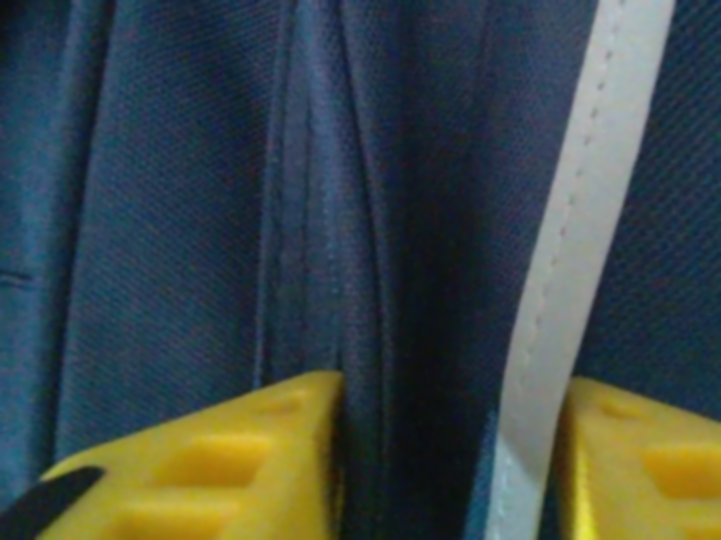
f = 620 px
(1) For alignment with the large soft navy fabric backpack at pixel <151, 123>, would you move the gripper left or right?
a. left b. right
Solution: a. left
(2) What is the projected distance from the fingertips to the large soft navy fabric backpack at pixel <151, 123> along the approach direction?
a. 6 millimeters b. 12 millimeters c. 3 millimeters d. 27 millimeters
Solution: d. 27 millimeters
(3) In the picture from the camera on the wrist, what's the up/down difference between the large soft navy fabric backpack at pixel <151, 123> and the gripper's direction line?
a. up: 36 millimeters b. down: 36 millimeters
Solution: a. up: 36 millimeters
